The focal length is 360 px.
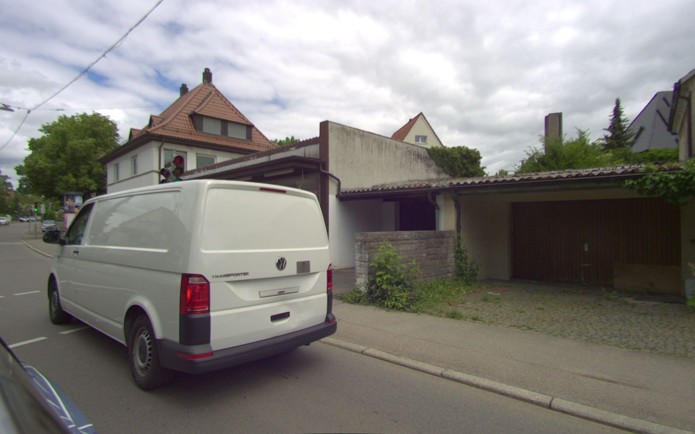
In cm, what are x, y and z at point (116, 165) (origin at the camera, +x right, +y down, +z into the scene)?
(-1724, -375, 2759)

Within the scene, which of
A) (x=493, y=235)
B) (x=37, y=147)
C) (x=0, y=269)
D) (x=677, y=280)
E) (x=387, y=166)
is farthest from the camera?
(x=37, y=147)

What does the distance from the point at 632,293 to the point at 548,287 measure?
169 cm

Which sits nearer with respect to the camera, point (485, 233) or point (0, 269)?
point (485, 233)

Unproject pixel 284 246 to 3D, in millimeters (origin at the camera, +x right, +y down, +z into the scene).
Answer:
(-395, 204, 2478)

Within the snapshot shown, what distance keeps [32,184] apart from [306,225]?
41032 mm

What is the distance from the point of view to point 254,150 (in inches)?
1058

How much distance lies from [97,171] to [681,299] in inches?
1655

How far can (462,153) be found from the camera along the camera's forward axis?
657 inches

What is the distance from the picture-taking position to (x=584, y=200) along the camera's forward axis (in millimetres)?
8642

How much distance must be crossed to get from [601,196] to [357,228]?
632 cm

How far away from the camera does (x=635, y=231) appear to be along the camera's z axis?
8243 millimetres

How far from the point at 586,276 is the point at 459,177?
8.50 m

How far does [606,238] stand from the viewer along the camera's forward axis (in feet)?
28.2

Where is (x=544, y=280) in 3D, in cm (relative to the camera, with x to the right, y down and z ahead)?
(530, 166, 948)

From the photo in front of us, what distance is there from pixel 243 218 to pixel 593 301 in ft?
27.9

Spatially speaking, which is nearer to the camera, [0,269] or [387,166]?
[387,166]

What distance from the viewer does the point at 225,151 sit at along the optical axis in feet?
81.2

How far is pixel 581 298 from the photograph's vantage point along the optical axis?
820 centimetres

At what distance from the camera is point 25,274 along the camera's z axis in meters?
13.3

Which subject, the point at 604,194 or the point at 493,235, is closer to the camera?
the point at 604,194

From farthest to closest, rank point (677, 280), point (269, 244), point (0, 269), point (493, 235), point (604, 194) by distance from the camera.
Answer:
point (0, 269) → point (493, 235) → point (677, 280) → point (604, 194) → point (269, 244)

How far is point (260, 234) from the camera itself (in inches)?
91.5
